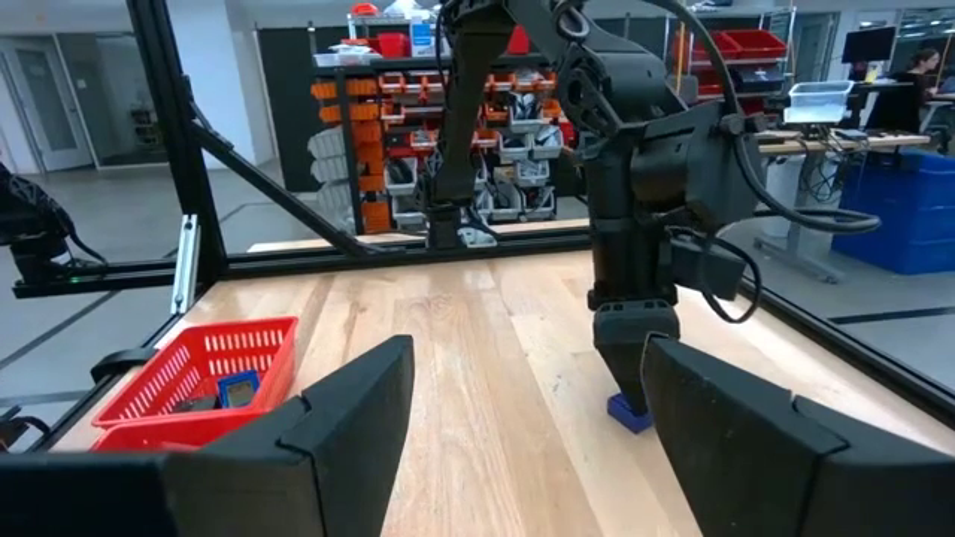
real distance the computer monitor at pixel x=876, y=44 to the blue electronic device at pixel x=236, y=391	215.6in
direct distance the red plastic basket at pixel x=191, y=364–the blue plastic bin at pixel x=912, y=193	134.3in
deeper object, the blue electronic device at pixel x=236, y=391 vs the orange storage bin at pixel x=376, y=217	The orange storage bin
